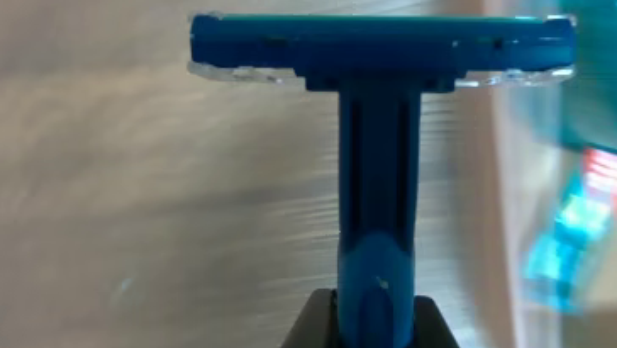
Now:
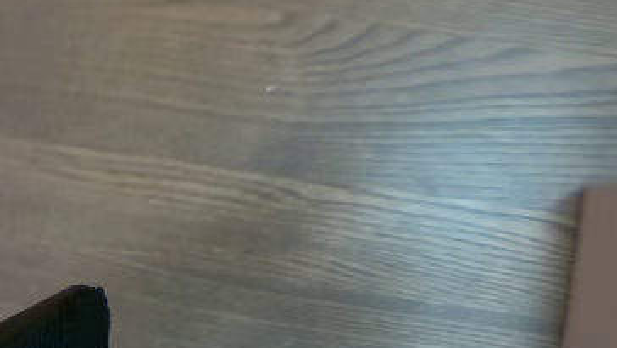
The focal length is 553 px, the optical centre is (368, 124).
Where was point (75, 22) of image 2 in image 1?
out of view
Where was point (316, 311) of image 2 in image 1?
[150, 235]
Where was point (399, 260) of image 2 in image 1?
[236, 142]
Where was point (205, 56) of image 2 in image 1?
out of view
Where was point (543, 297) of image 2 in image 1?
[435, 136]
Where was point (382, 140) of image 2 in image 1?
out of view
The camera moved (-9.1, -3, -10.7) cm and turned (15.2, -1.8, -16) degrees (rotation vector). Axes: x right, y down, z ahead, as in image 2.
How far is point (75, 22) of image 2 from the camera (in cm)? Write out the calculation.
In image 1: out of view, so can't triangulate
Estimated depth ≈ 40.9 cm
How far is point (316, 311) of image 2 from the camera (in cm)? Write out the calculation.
In image 1: (150, 235)
Lens distortion: small
Without the rotation = (150, 235) rotated by (-15.2, 1.8, 16) degrees = (109, 326)
Parallax in x = 109 - 316 = -207 px
Pixels from centre = 109 - 368 = -259 px
Depth = (focal length × move right - pixels from centre × move ahead) / parallax = (553 × (-9.1) - (-259) × (-10.7)) / (-207) = (-5032.3 - 2771.3) / (-207) = -7803.6 / (-207) = 37.7 cm
